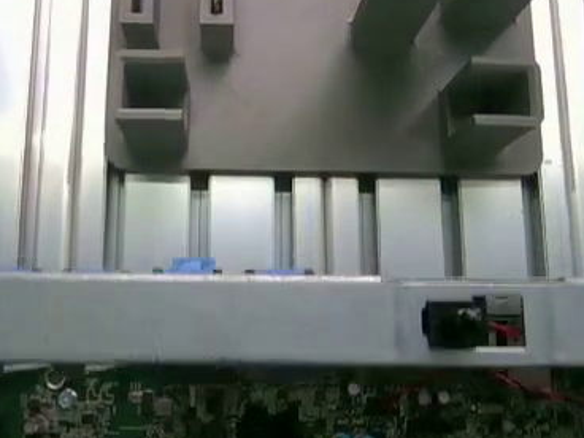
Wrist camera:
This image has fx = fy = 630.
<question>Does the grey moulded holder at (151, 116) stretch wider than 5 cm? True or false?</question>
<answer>False</answer>
